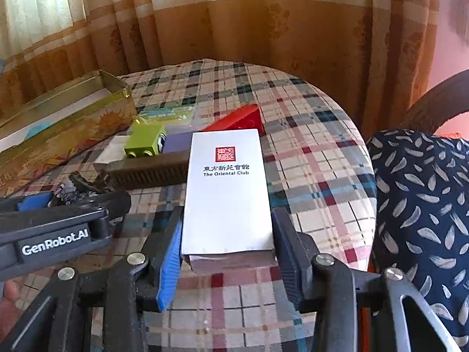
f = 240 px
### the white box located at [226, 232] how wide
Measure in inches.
1.6 inches

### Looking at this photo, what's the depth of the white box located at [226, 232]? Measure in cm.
10.1 centimetres

